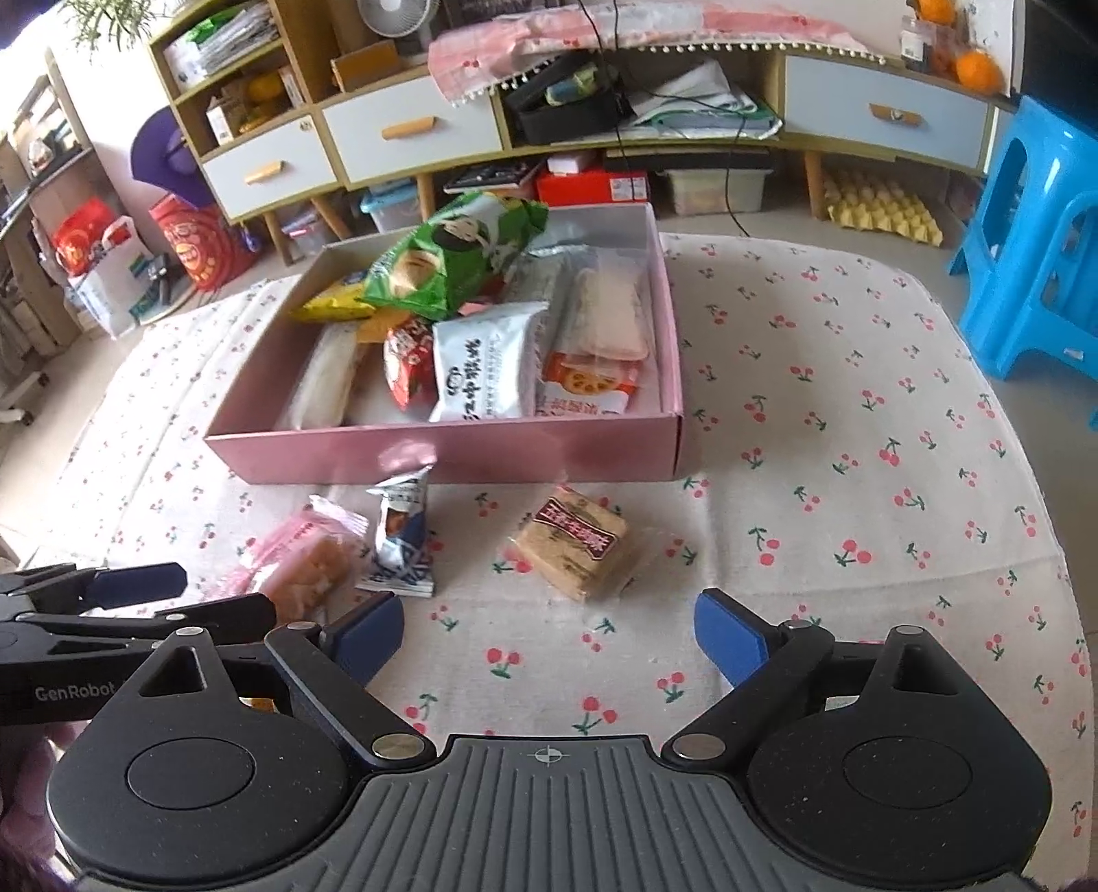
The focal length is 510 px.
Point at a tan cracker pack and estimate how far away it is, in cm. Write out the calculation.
Position in the image: (574, 539)
Endpoints: (535, 512), (624, 580)
Size in the image = √((624 - 535)² + (580 - 512)²) = 112 px
Actual size ≈ 4.6 cm
Depth = focal length × actual size / size in the image = 510 × 4.6 / 112 = 20.9 cm
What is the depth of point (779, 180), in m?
0.94
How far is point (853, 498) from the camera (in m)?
0.21
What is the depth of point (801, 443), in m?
0.23
